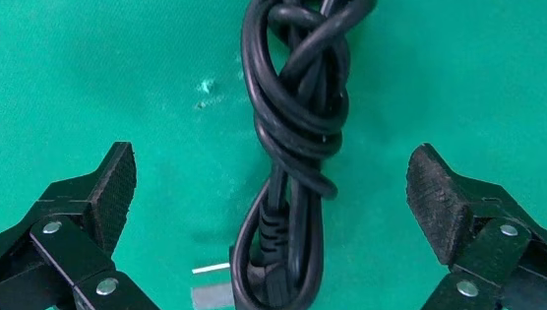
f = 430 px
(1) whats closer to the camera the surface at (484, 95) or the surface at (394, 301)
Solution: the surface at (484, 95)
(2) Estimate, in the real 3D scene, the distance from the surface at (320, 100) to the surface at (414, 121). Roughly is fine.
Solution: ~5cm
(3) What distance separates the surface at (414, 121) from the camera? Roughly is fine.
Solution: ~18cm
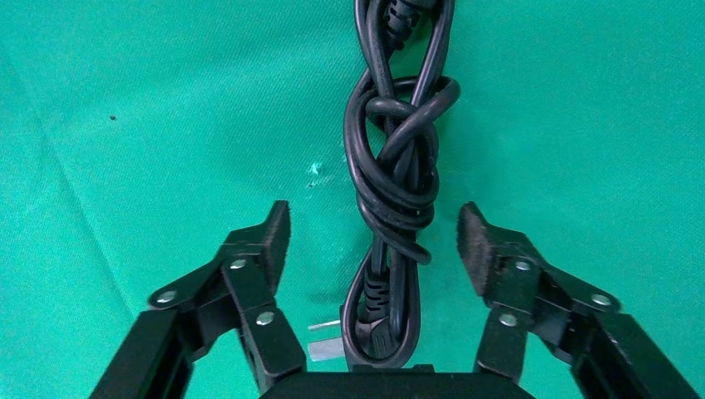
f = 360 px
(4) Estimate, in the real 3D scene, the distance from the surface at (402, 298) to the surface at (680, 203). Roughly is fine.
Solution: ~14cm
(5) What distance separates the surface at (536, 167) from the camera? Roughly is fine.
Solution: ~17cm
